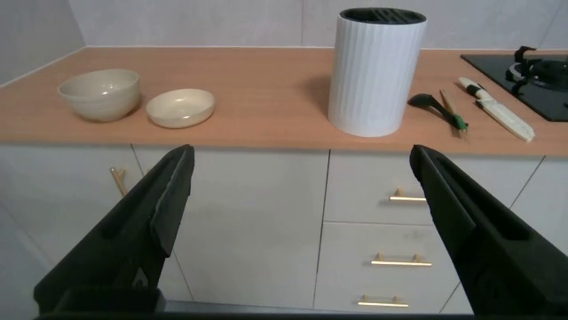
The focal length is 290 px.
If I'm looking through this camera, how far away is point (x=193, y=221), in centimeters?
Around 68.5 cm.
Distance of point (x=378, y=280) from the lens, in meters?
Depth: 0.789 m.
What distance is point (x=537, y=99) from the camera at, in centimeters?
About 64.2 cm.
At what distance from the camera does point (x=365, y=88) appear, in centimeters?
It's 45.7 cm away.
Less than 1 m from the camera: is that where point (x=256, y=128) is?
Yep
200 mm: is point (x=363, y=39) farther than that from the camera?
Yep
